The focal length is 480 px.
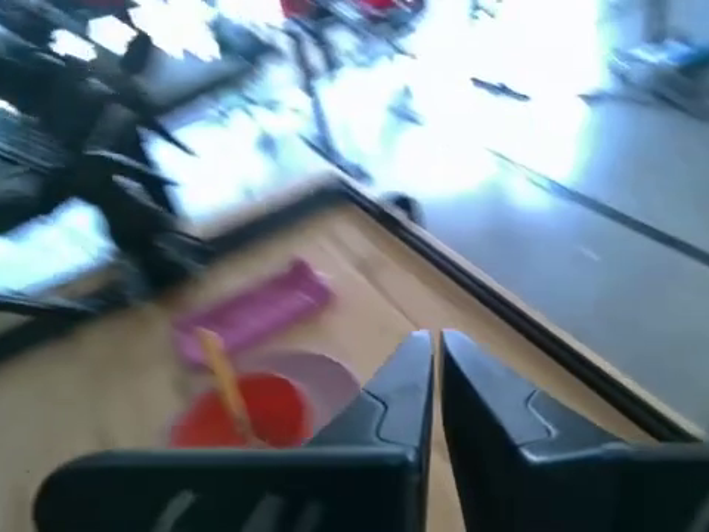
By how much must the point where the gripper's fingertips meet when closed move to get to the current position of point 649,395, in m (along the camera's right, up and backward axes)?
(0.308, -0.125, -0.396)

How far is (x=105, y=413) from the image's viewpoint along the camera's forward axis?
66.0 centimetres

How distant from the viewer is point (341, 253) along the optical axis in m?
0.83

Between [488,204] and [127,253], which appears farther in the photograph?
[488,204]

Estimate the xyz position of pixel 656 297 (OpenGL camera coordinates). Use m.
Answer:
(1.116, -0.118, -1.676)

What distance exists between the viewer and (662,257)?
1822 millimetres

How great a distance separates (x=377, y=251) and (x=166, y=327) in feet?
1.17

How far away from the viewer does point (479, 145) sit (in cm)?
288.9

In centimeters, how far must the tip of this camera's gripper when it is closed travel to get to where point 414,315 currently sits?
57.9

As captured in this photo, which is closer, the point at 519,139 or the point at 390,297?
the point at 390,297

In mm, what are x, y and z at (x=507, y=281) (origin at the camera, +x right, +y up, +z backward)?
(622, -63, -1899)

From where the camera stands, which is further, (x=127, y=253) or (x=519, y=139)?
(x=519, y=139)

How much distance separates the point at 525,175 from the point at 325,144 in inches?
51.19

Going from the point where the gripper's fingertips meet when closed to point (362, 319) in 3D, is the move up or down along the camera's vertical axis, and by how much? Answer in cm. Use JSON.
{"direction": "down", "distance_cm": 5.9}

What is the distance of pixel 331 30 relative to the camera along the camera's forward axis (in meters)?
2.52

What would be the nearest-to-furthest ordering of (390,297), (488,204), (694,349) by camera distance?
(390,297)
(694,349)
(488,204)

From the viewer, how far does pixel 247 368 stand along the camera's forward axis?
64.4 centimetres

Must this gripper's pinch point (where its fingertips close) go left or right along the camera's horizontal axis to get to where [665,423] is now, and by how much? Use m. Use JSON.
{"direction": "right", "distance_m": 0.304}

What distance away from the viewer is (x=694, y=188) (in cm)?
211.5

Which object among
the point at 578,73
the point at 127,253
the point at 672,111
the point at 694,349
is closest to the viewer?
the point at 127,253

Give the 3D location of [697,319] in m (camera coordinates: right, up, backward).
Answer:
(1.195, -0.188, -1.565)

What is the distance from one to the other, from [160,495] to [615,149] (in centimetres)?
295.3

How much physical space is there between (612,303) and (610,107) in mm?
1796

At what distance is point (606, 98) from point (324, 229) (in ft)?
9.54

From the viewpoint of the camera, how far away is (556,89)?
327.3 centimetres

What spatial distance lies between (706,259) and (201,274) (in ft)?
6.18

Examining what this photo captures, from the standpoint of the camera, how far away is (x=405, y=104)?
3607 mm
